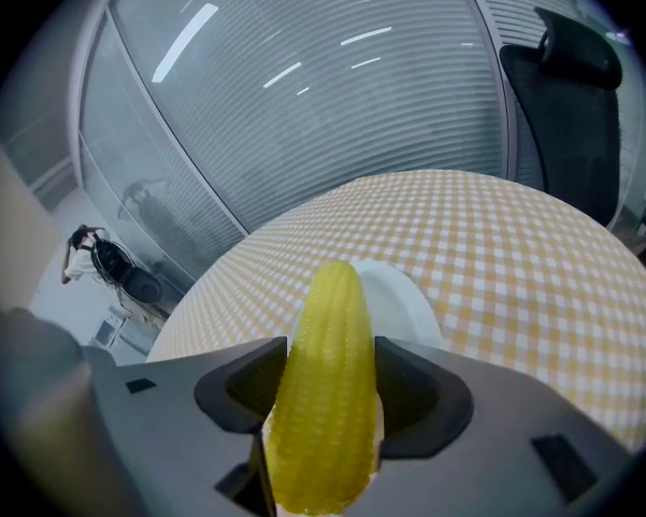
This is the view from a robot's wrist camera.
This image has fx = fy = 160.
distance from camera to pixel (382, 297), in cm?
13.1 cm
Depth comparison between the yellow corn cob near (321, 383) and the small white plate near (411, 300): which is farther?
The small white plate
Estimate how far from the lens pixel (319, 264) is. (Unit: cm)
22.0 cm
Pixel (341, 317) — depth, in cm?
9.0 cm
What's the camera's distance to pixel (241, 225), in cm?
71.2 cm
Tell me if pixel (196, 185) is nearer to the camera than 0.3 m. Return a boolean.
False
